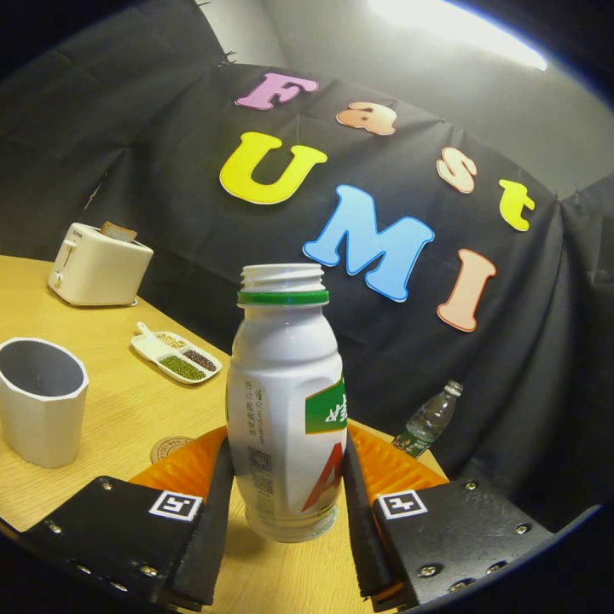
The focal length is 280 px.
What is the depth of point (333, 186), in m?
0.72
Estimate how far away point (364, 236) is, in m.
0.73
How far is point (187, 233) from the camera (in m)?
0.75
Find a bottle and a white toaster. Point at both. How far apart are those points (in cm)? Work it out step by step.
Bottle: at (283, 389), depth ≈ 9.4 cm
White toaster: at (101, 263), depth ≈ 45.1 cm
Gap across the image ≈ 39.9 cm
Depth gap = 45.1 − 9.4 = 35.7 cm
Total distance = √(gap across the image² + depth gap²) = √(39.9² + 35.7²) = 53.5 cm
